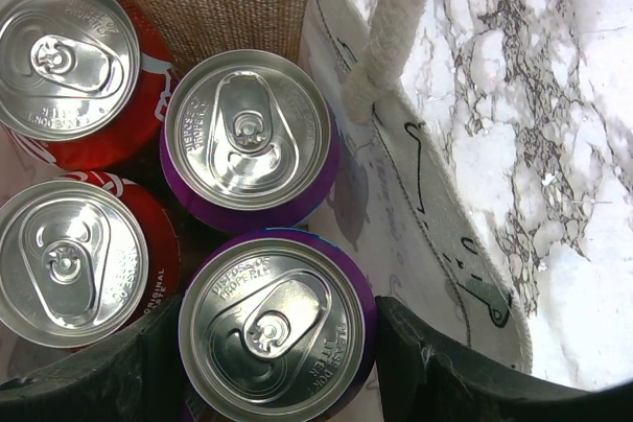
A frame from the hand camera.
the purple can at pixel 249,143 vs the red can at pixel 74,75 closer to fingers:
the purple can
